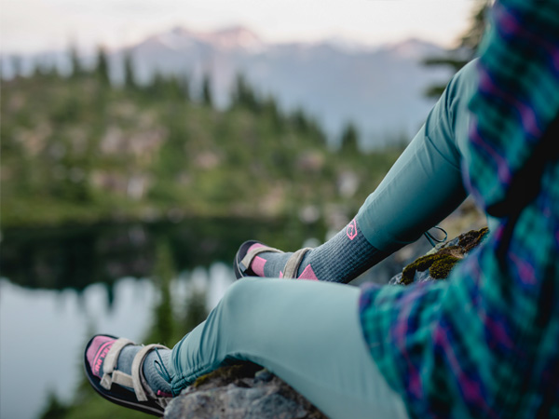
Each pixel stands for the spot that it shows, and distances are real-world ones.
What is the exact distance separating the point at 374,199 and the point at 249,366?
76 cm

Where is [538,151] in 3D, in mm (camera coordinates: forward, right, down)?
(713, 435, -98)

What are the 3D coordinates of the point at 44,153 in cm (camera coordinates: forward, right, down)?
(6781, -3748, -898)

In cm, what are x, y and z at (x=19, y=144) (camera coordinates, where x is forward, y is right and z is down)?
(6825, -4175, -1038)

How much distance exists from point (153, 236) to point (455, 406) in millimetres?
56274

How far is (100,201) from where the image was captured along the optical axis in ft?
205

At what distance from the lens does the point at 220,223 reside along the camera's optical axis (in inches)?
2435

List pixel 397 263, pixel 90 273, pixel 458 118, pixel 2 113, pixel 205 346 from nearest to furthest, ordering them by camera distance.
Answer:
pixel 458 118
pixel 205 346
pixel 397 263
pixel 90 273
pixel 2 113

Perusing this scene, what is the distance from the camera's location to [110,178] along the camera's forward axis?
67.1 m

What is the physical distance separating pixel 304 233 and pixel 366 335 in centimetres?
4739

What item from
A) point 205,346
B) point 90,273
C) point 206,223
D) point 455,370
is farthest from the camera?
point 206,223

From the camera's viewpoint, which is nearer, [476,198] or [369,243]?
[476,198]

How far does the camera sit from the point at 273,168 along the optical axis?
255 feet

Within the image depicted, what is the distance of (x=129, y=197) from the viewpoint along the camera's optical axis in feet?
218

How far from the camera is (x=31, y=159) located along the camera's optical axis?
65.9m

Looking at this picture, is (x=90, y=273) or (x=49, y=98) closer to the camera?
(x=90, y=273)

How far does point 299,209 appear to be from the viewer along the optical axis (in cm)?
6581

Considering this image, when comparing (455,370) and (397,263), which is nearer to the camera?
(455,370)

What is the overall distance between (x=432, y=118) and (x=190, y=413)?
125 centimetres

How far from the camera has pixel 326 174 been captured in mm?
77062

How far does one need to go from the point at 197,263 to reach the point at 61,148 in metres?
39.7

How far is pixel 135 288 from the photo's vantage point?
1531 inches

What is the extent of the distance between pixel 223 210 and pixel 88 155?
2357cm
